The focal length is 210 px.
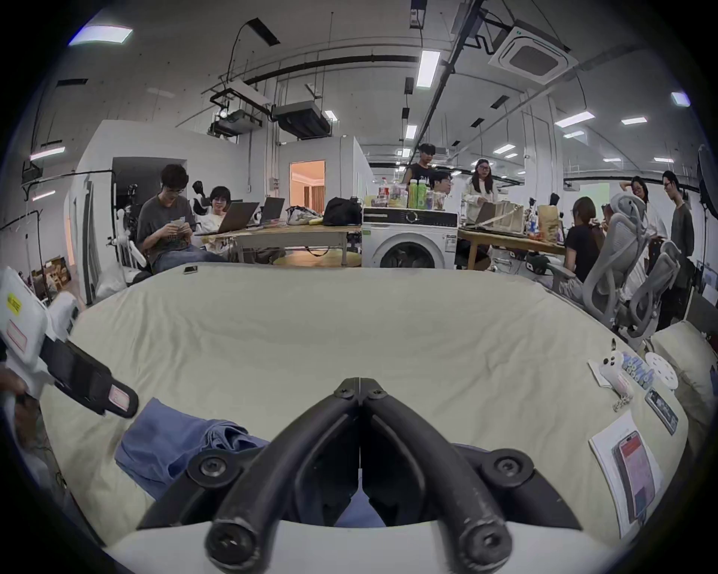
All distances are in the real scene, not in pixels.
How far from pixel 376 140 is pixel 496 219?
24.406 feet

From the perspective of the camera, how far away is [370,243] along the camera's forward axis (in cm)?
125.5

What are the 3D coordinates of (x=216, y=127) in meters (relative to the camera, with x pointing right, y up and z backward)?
(-3.650, 4.097, -3.611)

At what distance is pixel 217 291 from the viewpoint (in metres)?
0.633

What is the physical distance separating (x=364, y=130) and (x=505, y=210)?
749.9 centimetres

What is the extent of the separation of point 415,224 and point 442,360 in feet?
3.234

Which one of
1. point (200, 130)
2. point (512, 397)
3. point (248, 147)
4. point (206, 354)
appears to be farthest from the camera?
point (248, 147)

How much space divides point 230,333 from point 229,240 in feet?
4.087

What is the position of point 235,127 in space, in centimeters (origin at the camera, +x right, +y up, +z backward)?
(-322.9, 419.3, -389.2)

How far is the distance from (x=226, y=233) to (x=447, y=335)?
4.095ft

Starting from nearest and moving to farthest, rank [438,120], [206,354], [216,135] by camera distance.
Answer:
[206,354] < [216,135] < [438,120]

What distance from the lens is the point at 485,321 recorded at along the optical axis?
468 mm

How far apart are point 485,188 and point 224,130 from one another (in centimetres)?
616.5

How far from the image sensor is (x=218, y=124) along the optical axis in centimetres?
350.0

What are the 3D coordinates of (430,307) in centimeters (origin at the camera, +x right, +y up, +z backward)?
(19.5, -5.5, -55.3)

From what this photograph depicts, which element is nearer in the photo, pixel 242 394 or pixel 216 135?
pixel 242 394

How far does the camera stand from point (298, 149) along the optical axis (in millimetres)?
5303

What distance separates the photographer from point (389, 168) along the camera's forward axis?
708.8cm

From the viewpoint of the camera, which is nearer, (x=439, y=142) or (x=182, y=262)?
(x=182, y=262)

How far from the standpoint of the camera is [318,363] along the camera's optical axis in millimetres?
344

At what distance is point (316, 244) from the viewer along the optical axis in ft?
4.254

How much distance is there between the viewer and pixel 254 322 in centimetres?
45.9

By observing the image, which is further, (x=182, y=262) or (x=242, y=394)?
(x=182, y=262)
